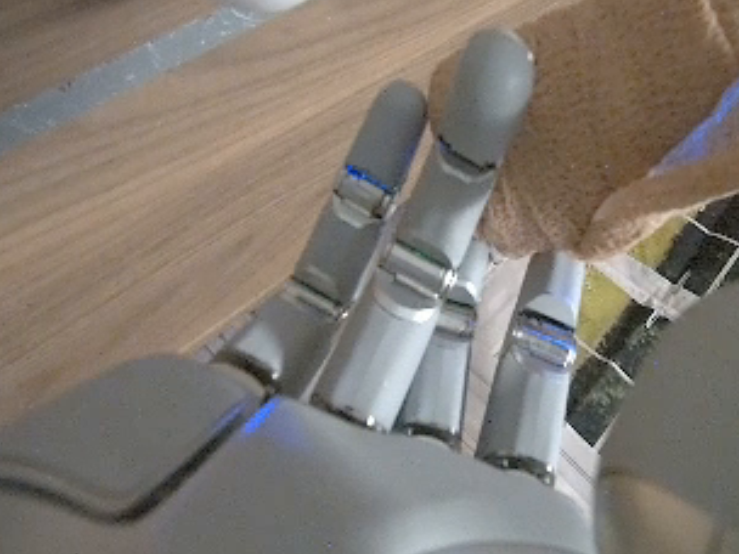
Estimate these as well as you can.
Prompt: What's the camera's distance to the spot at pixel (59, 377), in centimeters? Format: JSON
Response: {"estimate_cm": 45.0}

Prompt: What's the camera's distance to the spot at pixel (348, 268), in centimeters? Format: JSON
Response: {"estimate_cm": 11.4}

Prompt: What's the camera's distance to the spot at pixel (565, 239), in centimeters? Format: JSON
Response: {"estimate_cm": 11.5}

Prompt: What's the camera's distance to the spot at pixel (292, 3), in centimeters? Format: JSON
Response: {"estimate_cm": 25.2}

